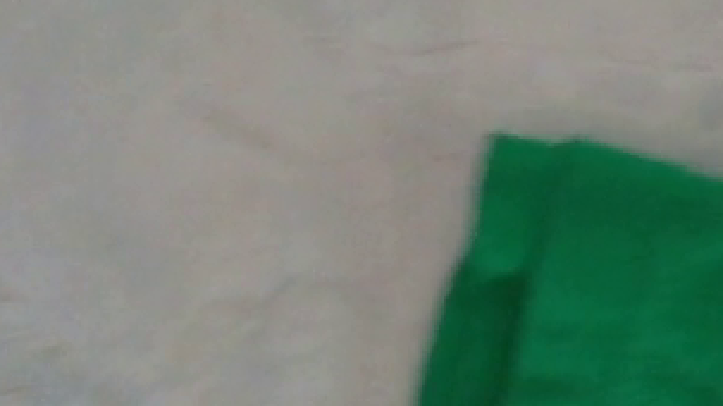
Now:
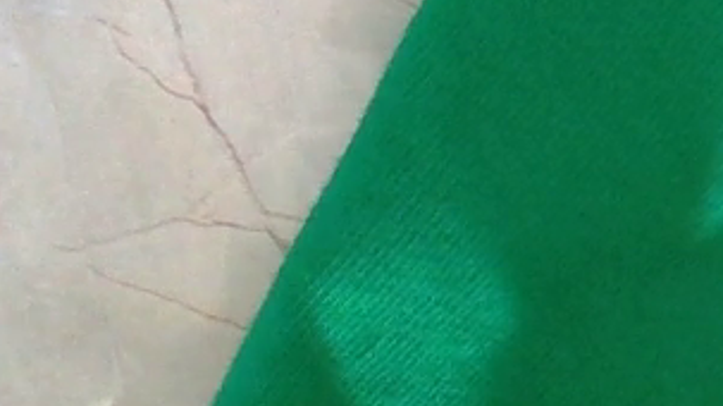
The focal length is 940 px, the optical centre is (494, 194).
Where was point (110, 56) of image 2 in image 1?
out of view
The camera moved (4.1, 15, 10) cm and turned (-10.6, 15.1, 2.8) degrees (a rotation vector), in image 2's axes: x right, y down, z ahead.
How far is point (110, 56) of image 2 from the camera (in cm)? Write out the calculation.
In image 1: out of view, so can't triangulate
Estimated depth ~ 8.3 cm
